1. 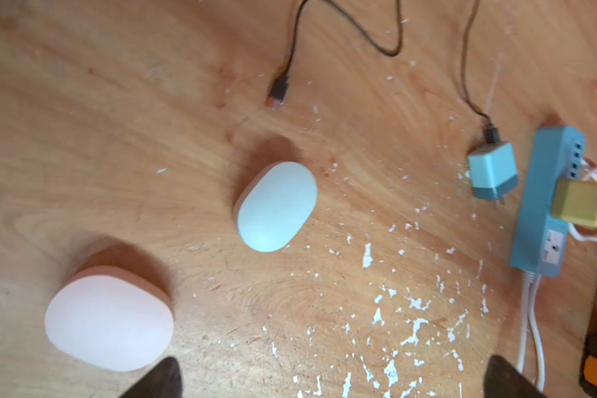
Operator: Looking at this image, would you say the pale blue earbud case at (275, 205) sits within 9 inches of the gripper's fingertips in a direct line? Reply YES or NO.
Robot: YES
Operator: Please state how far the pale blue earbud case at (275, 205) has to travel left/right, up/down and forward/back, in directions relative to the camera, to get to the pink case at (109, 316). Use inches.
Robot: left by 3.2 inches, down by 2.1 inches, back by 1.3 inches
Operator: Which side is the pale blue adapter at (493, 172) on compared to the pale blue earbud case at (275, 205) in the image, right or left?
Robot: right
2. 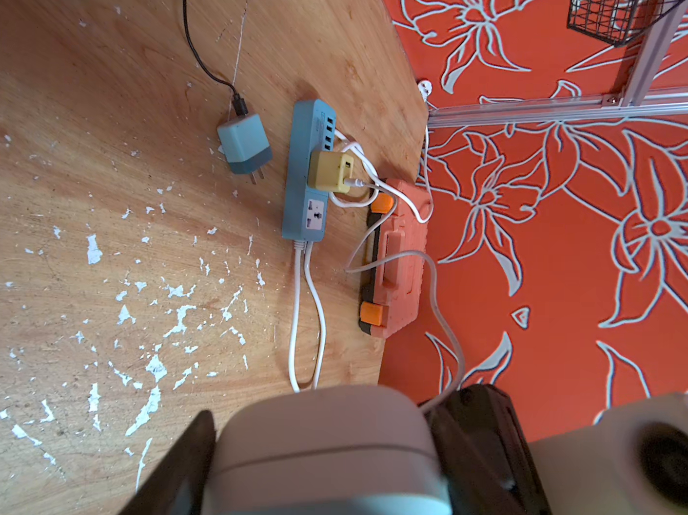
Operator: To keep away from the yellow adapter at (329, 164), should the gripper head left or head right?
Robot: left
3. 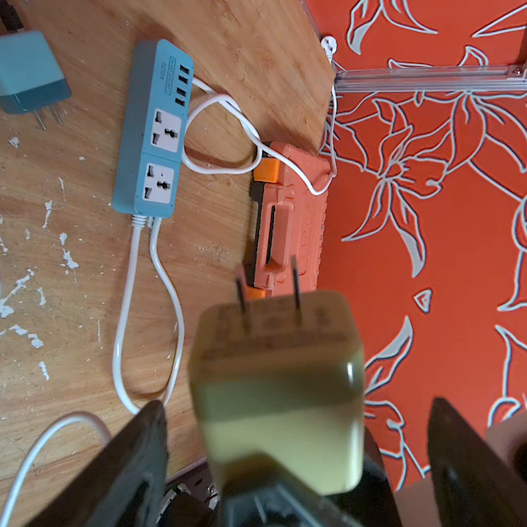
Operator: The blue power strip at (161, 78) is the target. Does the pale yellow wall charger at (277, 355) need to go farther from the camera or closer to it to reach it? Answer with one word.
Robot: farther
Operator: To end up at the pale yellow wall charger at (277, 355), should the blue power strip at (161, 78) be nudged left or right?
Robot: right
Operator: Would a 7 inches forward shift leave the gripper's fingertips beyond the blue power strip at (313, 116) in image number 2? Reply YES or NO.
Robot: NO
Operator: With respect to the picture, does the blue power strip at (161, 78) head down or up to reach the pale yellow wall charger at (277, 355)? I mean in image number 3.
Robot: down
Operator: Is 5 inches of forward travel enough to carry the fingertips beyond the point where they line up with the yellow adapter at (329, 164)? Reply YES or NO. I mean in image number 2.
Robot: NO
